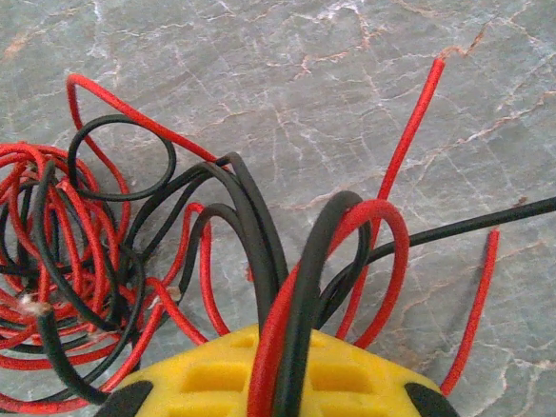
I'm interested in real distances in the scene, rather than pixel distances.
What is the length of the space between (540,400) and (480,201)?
7.1 centimetres

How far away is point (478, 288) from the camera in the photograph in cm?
13.8

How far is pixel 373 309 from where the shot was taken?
14.5 cm

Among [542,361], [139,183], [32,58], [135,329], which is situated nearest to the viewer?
[542,361]

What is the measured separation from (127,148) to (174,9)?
3.41 inches

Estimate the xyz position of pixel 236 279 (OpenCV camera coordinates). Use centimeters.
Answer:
(-1.8, 3.1, 16.1)

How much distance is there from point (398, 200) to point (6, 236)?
7.86 inches

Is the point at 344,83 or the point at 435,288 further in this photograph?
the point at 344,83

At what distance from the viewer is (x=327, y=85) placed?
0.175 metres

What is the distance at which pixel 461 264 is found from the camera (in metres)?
0.142

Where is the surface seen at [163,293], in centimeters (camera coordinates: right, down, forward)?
(-4.7, 3.5, 15.4)

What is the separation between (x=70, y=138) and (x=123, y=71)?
0.155 ft

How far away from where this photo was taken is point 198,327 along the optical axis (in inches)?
6.30

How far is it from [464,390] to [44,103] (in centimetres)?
25.3

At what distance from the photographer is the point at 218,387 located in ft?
0.239

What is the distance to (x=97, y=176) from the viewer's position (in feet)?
0.632

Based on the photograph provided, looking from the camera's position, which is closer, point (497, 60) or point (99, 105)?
point (497, 60)

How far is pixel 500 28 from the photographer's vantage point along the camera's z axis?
16.2 cm

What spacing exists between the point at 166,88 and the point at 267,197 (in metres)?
0.086

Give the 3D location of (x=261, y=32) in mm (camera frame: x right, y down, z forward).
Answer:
(-9, -92, 192)

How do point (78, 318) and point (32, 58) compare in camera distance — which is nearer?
point (78, 318)

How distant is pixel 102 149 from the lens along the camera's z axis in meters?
0.196

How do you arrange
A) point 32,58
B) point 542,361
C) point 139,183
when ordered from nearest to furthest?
point 542,361 → point 139,183 → point 32,58
